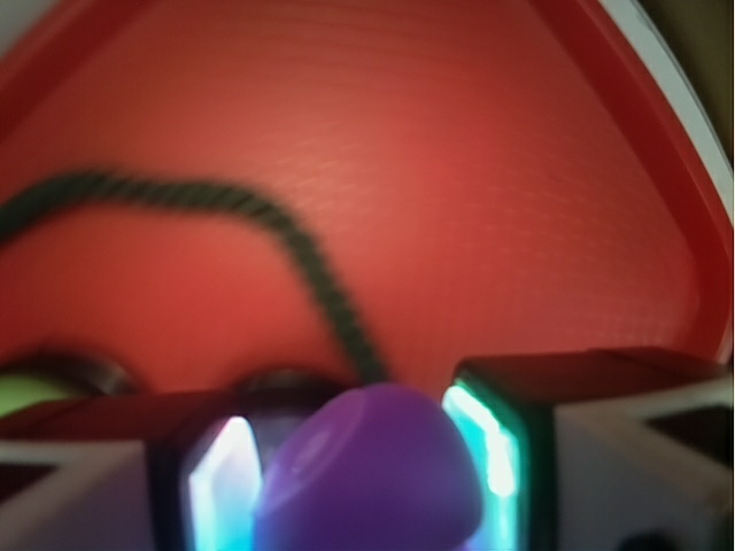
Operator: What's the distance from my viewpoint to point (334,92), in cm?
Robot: approximately 15.4 cm
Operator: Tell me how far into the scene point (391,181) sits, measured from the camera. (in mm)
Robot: approximately 159 mm
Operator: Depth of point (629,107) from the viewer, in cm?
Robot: approximately 15.7 cm
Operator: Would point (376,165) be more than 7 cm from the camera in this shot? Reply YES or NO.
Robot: YES
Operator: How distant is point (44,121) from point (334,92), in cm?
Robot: approximately 12.4 cm
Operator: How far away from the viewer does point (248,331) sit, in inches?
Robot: approximately 6.3 in
